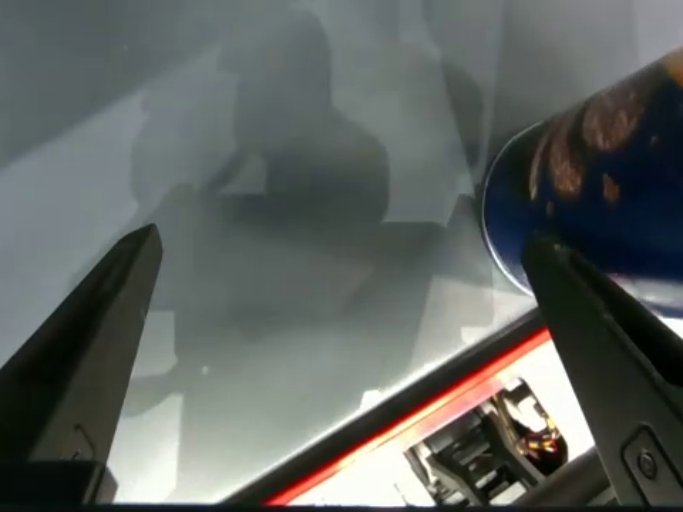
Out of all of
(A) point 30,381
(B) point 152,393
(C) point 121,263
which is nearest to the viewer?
(A) point 30,381

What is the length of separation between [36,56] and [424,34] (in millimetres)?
137

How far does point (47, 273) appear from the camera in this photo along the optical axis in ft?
0.504

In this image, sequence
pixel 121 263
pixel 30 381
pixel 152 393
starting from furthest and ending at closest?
pixel 152 393
pixel 121 263
pixel 30 381

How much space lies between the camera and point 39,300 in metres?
0.153

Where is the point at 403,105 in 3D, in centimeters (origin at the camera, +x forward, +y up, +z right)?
(16.7, 5.3, 2.1)

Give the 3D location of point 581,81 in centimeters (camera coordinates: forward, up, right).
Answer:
(17.3, 6.2, 8.5)

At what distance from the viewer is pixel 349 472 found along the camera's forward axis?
6.34 inches

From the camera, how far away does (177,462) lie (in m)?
0.154

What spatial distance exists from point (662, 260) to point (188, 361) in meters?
0.135

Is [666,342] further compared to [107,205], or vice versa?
[107,205]

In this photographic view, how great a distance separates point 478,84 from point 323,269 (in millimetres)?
86

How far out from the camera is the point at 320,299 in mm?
161

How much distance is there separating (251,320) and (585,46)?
0.153 m

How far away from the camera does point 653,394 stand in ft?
0.263

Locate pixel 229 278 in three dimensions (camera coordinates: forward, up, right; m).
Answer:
(0.159, -0.008, -0.039)

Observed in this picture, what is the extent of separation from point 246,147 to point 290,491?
0.120 metres

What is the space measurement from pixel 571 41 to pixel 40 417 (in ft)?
0.636

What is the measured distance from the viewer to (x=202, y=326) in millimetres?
157

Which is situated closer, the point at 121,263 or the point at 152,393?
the point at 121,263

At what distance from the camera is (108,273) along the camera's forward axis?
3.95 inches

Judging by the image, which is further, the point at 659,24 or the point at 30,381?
the point at 659,24

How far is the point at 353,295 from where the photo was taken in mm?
162
